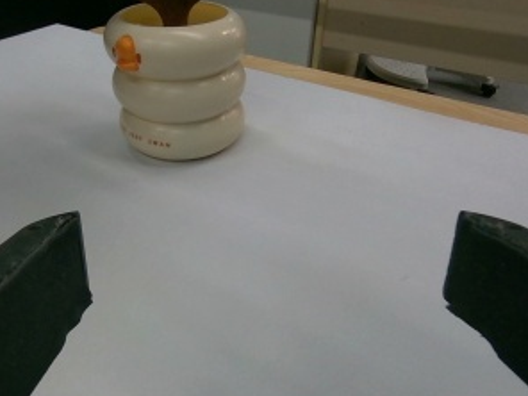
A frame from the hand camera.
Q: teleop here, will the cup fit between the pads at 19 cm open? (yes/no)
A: yes
